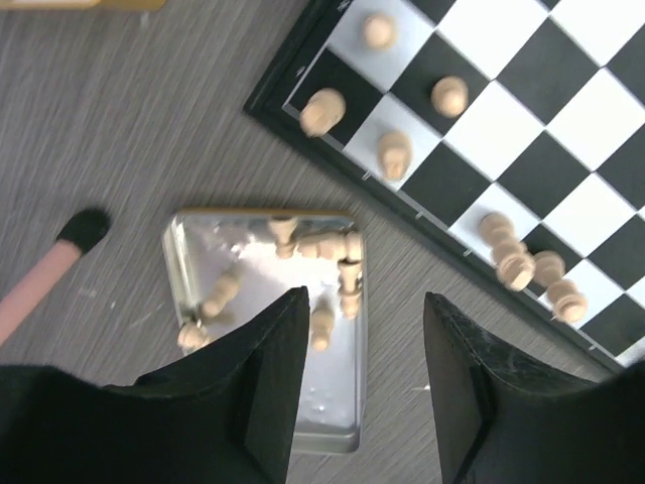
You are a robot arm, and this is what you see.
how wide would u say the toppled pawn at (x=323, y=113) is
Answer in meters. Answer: 0.015 m.
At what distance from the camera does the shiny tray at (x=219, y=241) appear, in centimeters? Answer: 27.0 cm.
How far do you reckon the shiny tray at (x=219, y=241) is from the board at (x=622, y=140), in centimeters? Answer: 23.1 cm.
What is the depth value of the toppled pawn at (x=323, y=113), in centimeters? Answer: 18.6 cm.
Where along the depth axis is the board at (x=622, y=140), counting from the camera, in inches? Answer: 8.4 in.
